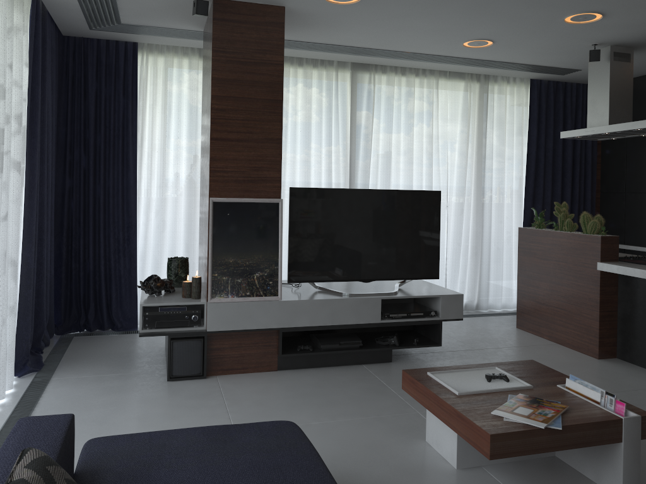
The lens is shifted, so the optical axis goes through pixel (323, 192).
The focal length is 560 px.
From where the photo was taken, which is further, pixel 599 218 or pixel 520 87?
pixel 520 87

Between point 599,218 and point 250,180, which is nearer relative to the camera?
point 250,180

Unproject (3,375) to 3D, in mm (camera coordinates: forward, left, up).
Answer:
(3244, 1860, -1066)

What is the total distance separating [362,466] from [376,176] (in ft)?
11.3

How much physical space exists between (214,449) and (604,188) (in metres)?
5.64

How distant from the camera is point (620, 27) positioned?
4.21 meters

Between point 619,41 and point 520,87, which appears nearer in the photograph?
point 619,41

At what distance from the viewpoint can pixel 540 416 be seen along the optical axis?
2.29m

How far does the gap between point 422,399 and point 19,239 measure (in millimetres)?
2727

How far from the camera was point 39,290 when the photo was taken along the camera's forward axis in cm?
412

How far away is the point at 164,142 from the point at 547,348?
3773 millimetres

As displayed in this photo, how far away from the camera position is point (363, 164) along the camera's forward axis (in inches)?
222

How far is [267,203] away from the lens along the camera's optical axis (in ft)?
12.7

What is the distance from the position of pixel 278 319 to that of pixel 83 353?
5.19ft

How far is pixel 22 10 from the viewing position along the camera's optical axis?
3430mm

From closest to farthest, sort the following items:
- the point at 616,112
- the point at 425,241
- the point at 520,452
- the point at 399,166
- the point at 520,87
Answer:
the point at 520,452
the point at 425,241
the point at 616,112
the point at 399,166
the point at 520,87

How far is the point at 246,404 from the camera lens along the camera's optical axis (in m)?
3.28

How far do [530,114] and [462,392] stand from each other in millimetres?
4352

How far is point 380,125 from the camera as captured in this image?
5.74 m

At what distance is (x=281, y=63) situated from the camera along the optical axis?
3.89 m

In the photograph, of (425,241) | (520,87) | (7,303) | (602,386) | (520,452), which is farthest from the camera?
(520,87)

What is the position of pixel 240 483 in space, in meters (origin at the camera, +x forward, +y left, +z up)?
(1.77, 0.26, -0.92)

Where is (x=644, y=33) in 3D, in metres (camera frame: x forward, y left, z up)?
(4.34, -2.50, 1.24)
